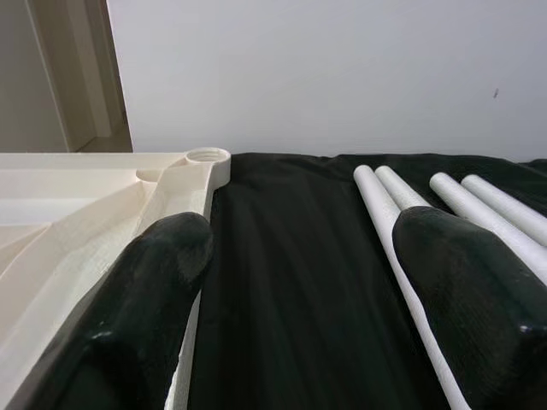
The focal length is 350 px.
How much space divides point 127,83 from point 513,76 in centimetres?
55.7

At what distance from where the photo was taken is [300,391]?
7.63 inches

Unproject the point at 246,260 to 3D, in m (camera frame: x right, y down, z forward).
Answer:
(-0.026, 0.048, 0.300)

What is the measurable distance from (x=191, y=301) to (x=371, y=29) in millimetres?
482

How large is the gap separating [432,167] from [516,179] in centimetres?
12.5

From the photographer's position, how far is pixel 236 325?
23.6cm

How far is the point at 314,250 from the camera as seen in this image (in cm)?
31.4

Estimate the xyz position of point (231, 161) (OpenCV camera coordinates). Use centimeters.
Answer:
(-6.3, -6.1, 48.4)

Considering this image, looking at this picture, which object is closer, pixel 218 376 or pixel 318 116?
pixel 218 376

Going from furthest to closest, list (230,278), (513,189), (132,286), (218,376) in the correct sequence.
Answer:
(513,189) → (230,278) → (218,376) → (132,286)

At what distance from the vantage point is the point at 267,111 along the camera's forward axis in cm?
49.9

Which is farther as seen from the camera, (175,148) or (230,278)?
(175,148)

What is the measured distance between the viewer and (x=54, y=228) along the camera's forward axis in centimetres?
29.5

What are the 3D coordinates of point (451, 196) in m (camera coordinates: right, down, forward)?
(0.211, -0.011, 0.418)

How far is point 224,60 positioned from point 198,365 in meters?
0.385

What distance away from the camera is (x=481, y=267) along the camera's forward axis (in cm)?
6.5

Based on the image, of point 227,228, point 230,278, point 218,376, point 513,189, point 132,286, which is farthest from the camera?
point 513,189

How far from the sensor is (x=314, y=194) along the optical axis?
0.408 metres

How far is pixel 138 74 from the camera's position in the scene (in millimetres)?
457

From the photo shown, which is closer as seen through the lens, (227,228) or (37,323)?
(37,323)

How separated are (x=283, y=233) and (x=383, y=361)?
0.509 ft

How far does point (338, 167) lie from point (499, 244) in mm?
422

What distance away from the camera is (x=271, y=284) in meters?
0.274
